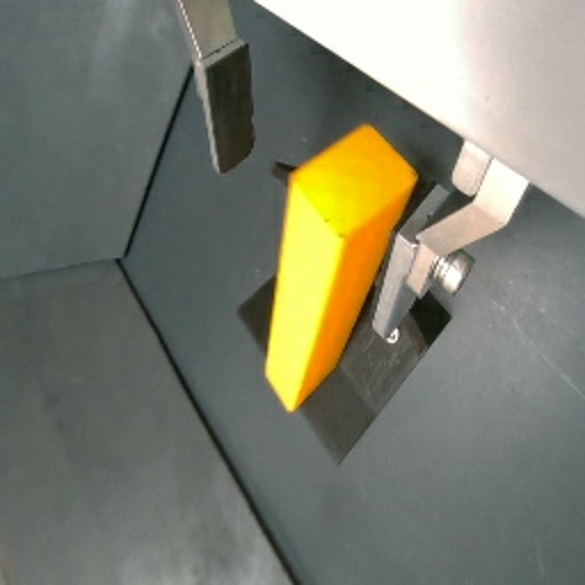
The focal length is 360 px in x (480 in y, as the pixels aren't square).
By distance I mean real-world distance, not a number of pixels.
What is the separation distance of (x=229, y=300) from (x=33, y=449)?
233 mm

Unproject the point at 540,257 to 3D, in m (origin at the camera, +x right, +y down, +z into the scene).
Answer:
(0.152, -0.016, 0.210)

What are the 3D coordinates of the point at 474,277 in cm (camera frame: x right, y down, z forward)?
(12.2, -0.7, 23.0)

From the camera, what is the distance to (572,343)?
205 millimetres

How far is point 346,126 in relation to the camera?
269 mm

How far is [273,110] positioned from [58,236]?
0.937ft

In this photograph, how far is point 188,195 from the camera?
364 mm

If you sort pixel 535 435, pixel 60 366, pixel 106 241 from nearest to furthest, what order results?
pixel 535 435, pixel 60 366, pixel 106 241

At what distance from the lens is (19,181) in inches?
15.09

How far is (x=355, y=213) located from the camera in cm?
14.0

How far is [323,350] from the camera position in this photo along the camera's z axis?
21.4 cm

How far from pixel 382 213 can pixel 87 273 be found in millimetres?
400

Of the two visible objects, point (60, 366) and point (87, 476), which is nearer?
point (87, 476)

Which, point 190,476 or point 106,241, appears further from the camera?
point 106,241

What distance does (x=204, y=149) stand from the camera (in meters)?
0.35

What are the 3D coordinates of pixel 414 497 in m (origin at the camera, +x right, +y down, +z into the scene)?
(0.096, 0.114, 0.263)

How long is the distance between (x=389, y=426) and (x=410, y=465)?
0.082 feet

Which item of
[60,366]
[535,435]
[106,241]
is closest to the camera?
[535,435]

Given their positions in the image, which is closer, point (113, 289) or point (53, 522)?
point (53, 522)

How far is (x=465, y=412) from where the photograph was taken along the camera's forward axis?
24.0cm

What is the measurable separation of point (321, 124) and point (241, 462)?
249mm

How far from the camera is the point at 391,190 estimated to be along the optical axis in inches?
5.85

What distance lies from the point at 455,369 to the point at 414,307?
0.215 ft
